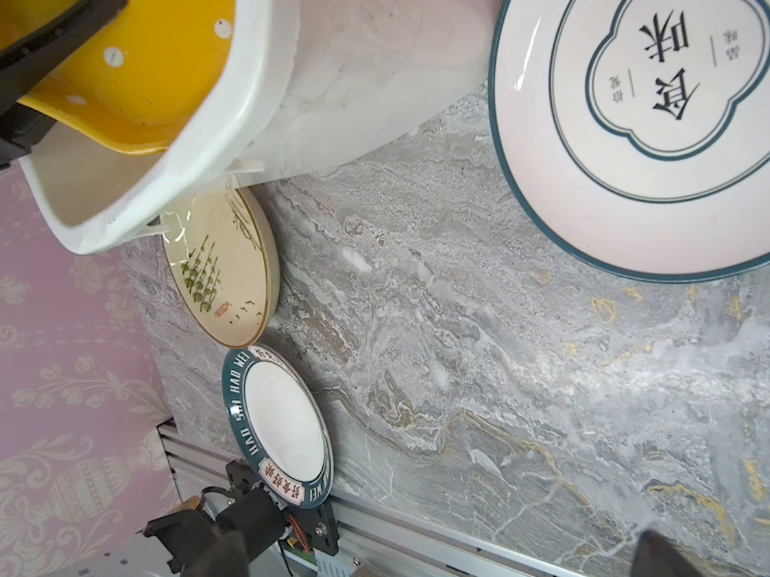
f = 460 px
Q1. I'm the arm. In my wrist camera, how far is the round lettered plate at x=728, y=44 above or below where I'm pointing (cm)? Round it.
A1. 9 up

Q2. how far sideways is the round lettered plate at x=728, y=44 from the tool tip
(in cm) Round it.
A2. 13 to the right

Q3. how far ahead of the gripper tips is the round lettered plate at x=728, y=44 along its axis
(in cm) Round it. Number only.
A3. 16

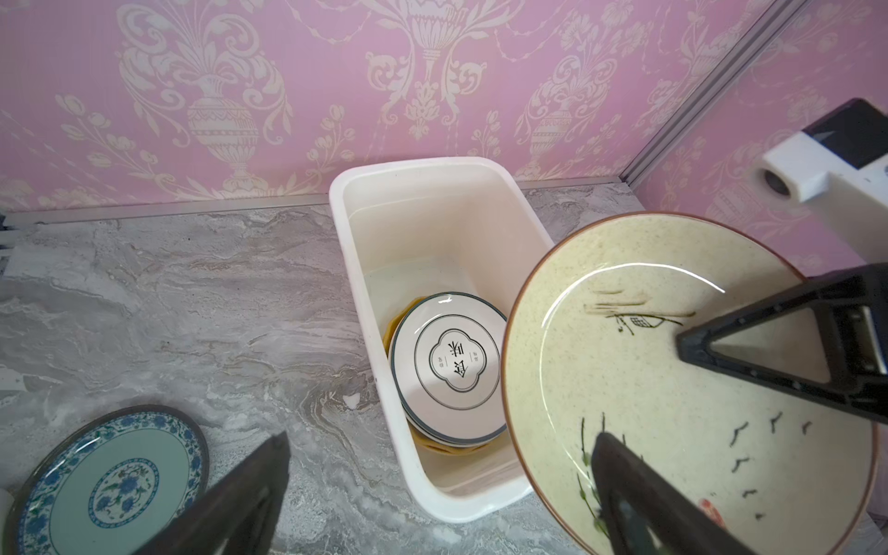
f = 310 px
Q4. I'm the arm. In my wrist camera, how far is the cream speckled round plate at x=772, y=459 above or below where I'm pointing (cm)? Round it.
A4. 7 down

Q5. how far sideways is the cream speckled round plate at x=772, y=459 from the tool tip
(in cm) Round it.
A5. 18 to the right

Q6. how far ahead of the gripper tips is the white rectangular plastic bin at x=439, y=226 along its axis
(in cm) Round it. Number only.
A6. 39

